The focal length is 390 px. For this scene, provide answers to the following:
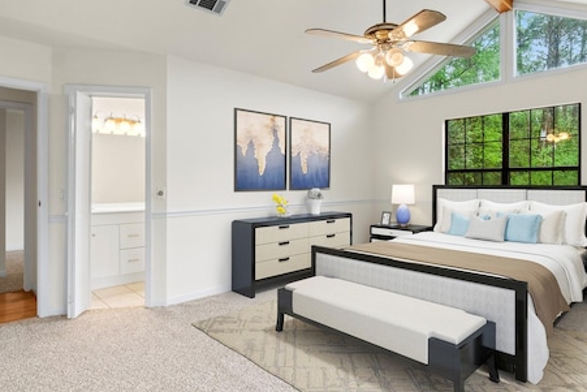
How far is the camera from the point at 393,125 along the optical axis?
6127 mm

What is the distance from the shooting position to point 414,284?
297cm

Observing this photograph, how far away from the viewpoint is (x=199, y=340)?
10.9 ft

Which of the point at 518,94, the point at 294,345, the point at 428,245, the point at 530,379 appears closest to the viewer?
the point at 530,379

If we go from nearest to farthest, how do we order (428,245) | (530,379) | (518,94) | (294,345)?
(530,379), (294,345), (428,245), (518,94)

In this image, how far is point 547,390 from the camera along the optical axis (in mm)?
2306

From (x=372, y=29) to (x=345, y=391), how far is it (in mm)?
2353

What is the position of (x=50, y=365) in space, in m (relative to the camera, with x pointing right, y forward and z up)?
(-1.70, 2.95, -1.19)

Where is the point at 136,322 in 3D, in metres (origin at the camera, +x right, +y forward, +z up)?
(-1.44, 3.79, -1.17)

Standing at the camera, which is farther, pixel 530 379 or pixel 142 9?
pixel 142 9

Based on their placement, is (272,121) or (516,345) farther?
(272,121)

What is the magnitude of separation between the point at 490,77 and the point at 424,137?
3.94 feet

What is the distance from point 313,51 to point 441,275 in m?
3.10

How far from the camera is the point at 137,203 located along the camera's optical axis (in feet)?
19.2

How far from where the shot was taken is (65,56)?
3953 mm

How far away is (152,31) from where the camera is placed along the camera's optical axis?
3.81 m

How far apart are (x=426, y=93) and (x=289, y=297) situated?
399cm

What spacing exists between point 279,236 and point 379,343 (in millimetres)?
2338

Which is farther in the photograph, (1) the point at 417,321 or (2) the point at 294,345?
(2) the point at 294,345

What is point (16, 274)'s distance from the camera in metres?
5.63

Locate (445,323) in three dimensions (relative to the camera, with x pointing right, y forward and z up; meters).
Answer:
(0.94, 2.31, -0.78)

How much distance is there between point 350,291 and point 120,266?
331 centimetres

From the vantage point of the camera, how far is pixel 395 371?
2621 mm
